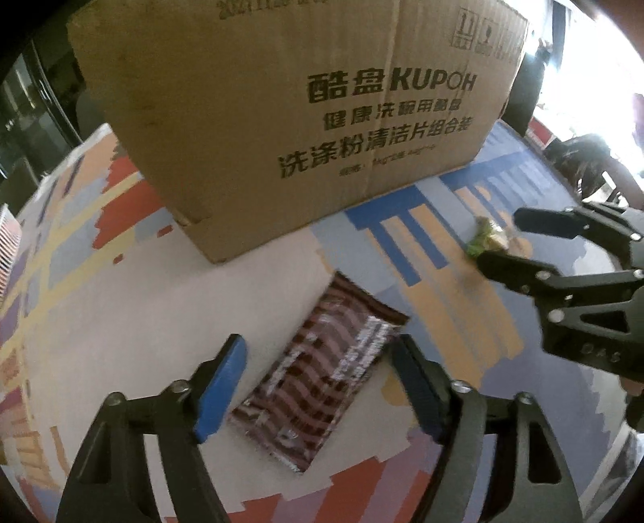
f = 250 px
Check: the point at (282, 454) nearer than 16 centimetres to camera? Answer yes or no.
Yes.
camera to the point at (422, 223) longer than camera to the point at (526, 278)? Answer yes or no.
Yes.
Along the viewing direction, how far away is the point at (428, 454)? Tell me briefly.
Approximately 9.4 centimetres.
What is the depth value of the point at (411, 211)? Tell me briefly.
Depth: 15.4 centimetres.
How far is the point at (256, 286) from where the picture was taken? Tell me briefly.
Depth: 13.6 centimetres.
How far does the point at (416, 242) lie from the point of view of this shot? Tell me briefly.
Roughly 14.4 centimetres from the viewpoint.
